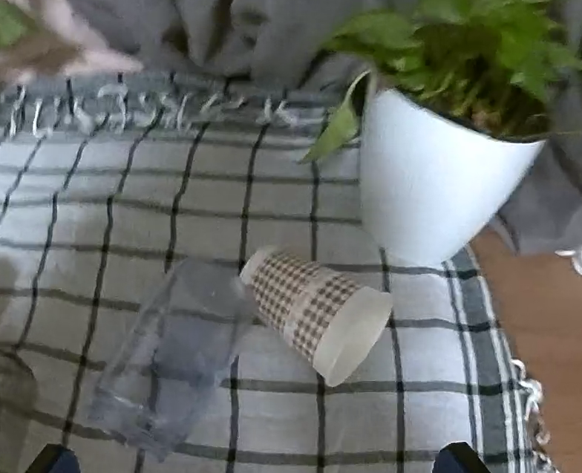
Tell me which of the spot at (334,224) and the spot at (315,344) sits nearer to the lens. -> the spot at (315,344)
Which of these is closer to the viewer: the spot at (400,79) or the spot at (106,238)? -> the spot at (400,79)
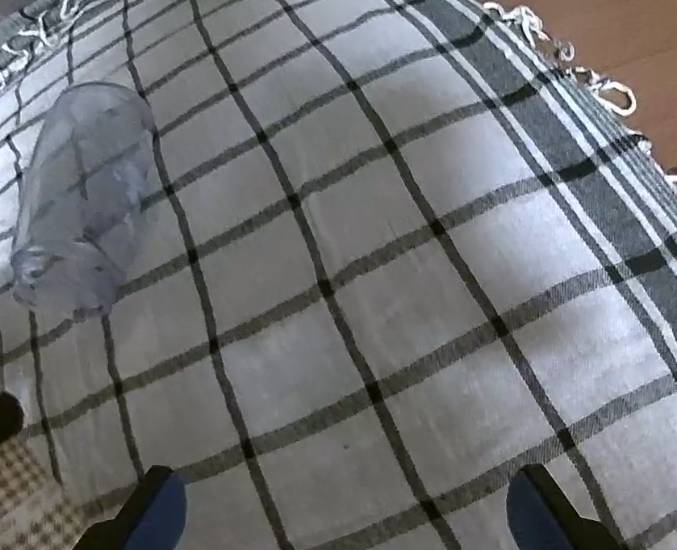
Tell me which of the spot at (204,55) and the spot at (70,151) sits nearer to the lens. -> the spot at (70,151)
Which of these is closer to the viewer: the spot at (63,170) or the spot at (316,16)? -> the spot at (63,170)
